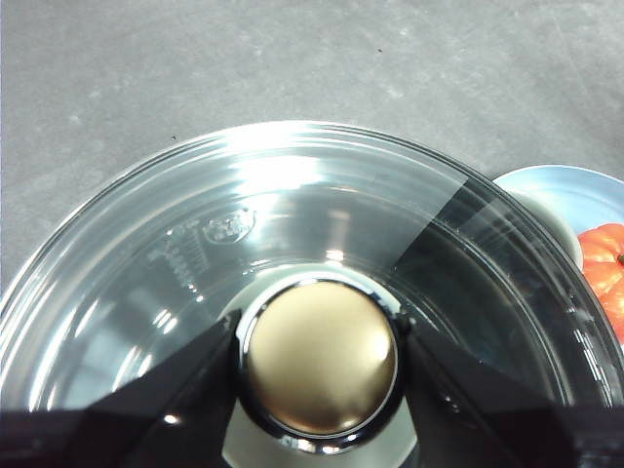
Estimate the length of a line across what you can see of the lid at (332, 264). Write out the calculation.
Physical size ≈ 22.4 cm
Edge pixels: (24, 268), (570, 262)
Size in pixels = √((570 − 24)² + (268 − 262)²) = 546 px
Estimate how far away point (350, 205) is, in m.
0.206
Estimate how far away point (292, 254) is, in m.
0.206
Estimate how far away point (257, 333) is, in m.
0.107
